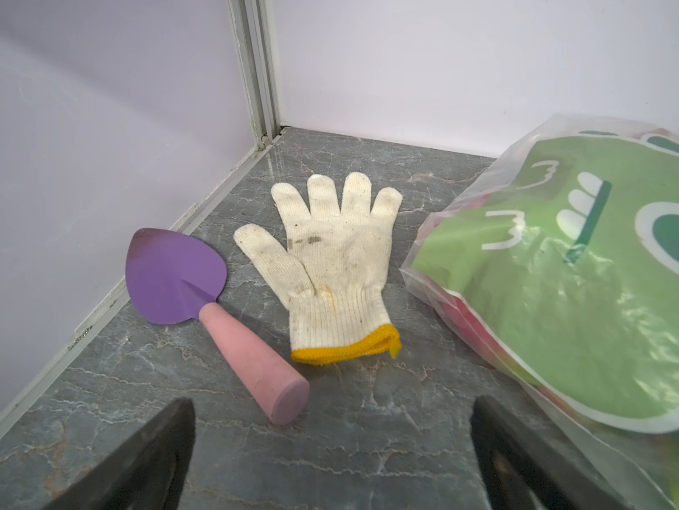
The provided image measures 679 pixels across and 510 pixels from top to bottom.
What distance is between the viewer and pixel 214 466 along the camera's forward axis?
0.523ft

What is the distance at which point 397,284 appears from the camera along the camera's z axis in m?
0.24

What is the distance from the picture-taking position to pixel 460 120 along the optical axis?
398mm

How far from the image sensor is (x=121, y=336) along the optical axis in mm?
208

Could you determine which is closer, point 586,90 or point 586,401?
point 586,401

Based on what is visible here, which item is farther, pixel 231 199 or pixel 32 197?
pixel 231 199

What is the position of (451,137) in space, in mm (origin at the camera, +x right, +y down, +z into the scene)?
(158, -157, 415)

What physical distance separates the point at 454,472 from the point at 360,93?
1.369ft

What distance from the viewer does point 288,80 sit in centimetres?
43.4

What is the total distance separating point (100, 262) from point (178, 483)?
259 millimetres

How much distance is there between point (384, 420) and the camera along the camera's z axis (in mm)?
177

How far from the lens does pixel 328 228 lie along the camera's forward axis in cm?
27.6

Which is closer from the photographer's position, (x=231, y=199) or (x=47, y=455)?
(x=47, y=455)

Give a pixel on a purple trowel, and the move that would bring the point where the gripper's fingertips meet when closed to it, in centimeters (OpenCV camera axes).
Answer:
[180, 283], offset (-12.8, -2.8, 13.6)

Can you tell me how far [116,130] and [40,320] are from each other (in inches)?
6.54

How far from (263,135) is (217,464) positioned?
42.2 cm

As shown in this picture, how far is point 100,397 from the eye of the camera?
18.1 centimetres

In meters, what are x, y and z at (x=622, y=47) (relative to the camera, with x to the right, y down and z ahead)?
(0.294, -0.202, 0.309)
